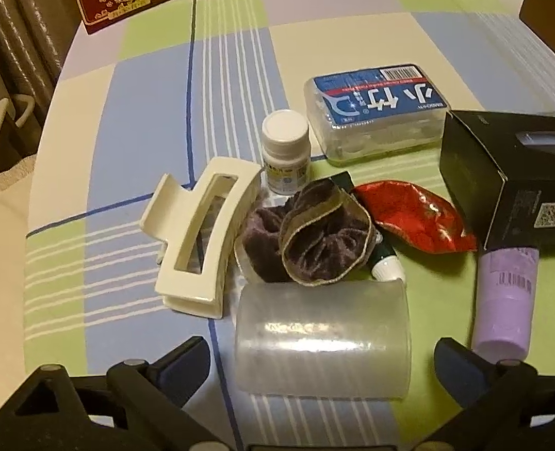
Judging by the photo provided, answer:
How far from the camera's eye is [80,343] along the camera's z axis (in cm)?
18.8

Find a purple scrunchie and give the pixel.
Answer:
[314,238]

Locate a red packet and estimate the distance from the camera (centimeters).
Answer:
(415, 216), 17.9 centimeters

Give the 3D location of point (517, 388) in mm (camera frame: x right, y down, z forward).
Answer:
(55, 38, 71)

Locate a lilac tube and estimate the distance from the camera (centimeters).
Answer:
(508, 305), 15.0 centimeters

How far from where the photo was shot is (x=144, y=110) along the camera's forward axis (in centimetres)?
28.0

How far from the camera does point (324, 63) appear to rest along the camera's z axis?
0.957 feet

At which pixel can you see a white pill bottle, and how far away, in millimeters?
(285, 152), 199 millimeters

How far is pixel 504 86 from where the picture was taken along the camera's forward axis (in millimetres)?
271

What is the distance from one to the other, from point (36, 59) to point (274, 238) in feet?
4.86

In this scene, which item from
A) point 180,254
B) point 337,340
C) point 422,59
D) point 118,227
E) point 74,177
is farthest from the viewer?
point 422,59

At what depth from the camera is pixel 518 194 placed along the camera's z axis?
0.497ft

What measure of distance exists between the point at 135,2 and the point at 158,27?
2.35 inches

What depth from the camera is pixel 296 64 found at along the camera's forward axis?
294 mm

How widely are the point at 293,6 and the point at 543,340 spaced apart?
36.5 centimetres

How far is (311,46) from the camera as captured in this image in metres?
0.31

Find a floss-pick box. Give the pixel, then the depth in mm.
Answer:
[376, 110], 217 mm

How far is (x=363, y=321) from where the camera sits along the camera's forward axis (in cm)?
15.6

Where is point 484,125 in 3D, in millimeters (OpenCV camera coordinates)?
(111, -57, 184)

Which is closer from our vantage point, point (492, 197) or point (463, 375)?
point (463, 375)

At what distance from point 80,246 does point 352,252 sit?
0.17 m

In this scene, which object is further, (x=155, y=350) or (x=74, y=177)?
(x=74, y=177)

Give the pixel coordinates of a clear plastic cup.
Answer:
(323, 341)
